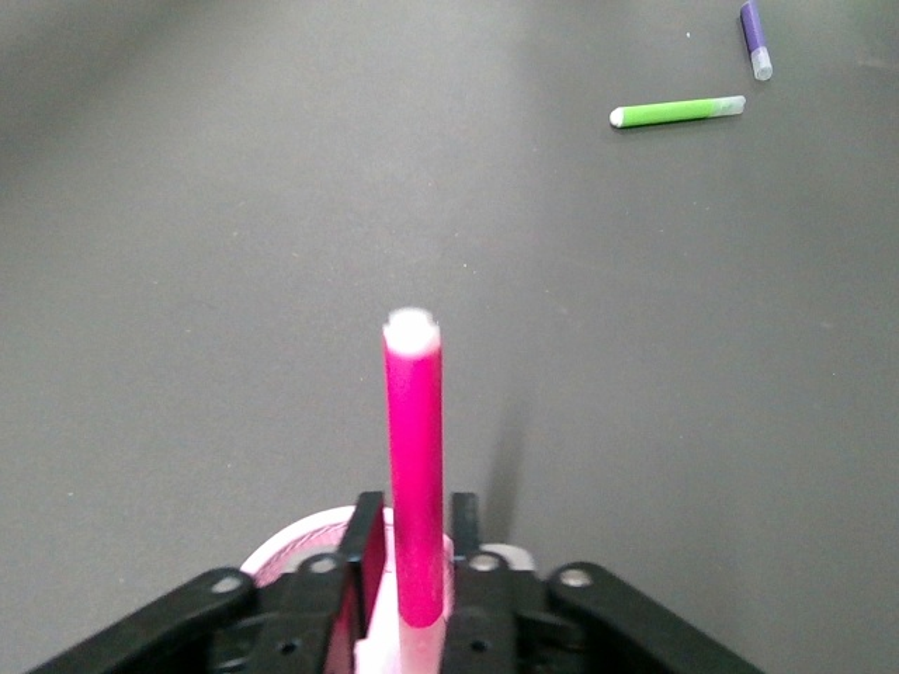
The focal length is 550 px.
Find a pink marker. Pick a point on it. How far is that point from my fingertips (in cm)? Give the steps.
Where the fingertips would meet: at (419, 548), depth ≈ 16.4 cm
Pink marker: at (415, 450), depth ≈ 14.1 cm
Ahead = object depth - fingertip depth = 14.1 - 16.4 = -2.3 cm
Right of the fingertips ≈ 0.0 cm
Down from the fingertips ≈ -3.5 cm
Straight-line distance = sqrt(ahead^2 + right^2 + down^2) = sqrt((-2.3)^2 + 0.0^2 + (-3.5)^2) = 4.2 cm
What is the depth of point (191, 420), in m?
0.294
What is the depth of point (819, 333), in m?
0.364
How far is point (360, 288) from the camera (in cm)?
35.0
